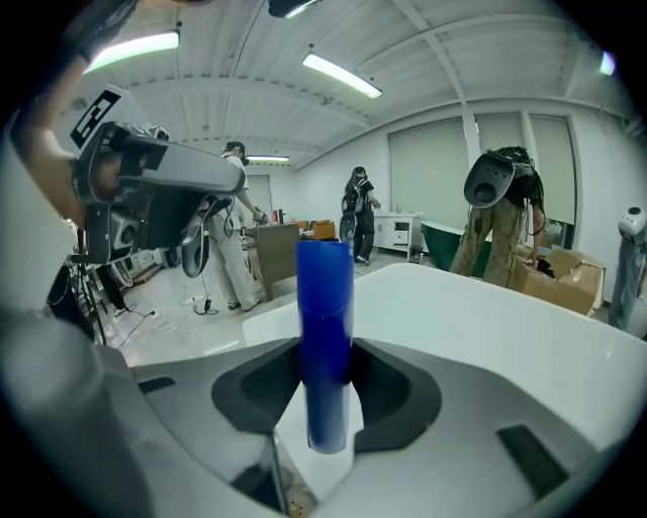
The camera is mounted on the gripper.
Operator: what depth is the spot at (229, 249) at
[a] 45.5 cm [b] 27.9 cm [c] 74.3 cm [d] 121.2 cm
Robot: d
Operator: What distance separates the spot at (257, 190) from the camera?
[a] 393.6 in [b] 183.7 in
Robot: b
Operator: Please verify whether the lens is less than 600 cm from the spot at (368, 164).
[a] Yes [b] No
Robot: a
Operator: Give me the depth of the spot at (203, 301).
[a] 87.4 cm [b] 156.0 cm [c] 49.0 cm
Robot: b
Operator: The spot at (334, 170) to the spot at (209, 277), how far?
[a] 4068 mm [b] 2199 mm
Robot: a
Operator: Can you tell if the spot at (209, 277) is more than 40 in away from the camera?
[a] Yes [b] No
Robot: a
